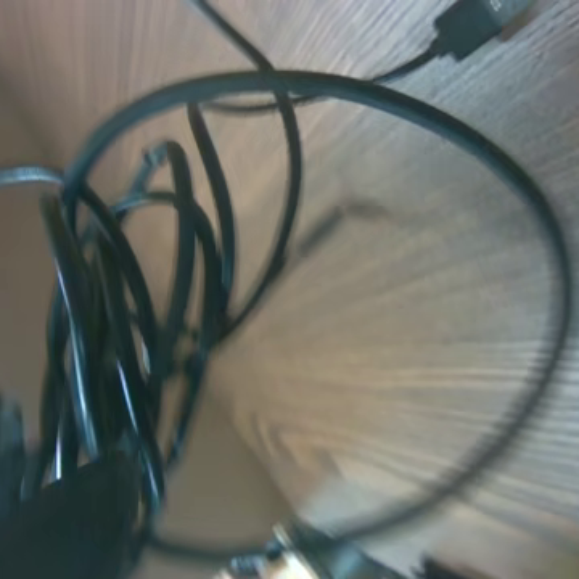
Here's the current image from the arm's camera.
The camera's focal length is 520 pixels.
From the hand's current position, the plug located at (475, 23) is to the right.
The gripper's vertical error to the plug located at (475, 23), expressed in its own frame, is 3.1 inches up.
